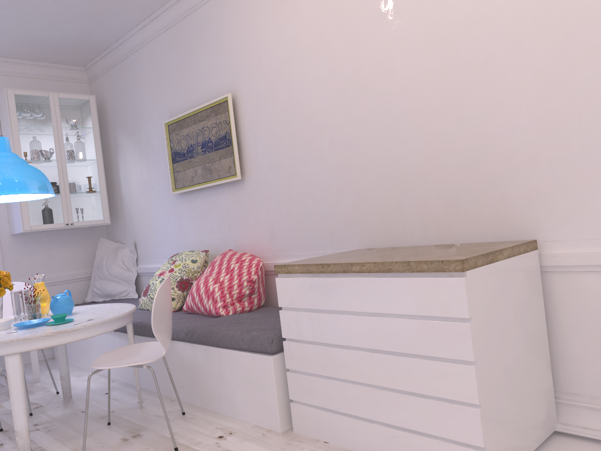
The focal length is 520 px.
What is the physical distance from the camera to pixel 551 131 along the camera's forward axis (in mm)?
2261

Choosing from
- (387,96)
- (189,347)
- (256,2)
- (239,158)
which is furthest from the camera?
(239,158)

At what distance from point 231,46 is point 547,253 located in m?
2.62

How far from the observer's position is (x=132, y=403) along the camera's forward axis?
3.37 m

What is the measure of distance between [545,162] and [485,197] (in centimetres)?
32

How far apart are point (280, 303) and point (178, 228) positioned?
2240mm

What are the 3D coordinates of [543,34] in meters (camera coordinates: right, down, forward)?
(1.05, -0.82, 2.25)

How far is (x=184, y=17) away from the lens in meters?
4.19

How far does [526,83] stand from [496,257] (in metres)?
0.84

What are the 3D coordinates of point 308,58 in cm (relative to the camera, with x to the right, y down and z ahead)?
(5, -105, 326)

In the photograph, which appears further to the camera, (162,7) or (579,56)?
(162,7)

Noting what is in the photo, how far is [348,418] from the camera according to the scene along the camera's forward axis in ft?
7.63

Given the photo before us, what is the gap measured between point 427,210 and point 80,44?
385 cm

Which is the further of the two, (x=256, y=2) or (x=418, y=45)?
(x=256, y=2)

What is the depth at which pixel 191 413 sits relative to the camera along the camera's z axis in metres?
3.05

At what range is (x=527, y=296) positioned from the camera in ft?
7.22

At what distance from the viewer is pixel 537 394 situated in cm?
219

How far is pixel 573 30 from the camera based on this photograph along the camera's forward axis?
7.09 ft

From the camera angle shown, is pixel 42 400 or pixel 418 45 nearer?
pixel 418 45

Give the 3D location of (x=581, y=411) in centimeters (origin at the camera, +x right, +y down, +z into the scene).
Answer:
(122, 81, 226)

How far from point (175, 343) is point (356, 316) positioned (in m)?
1.52

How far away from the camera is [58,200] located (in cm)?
493

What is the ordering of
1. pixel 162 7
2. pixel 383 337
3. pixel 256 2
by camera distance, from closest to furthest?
pixel 383 337, pixel 256 2, pixel 162 7
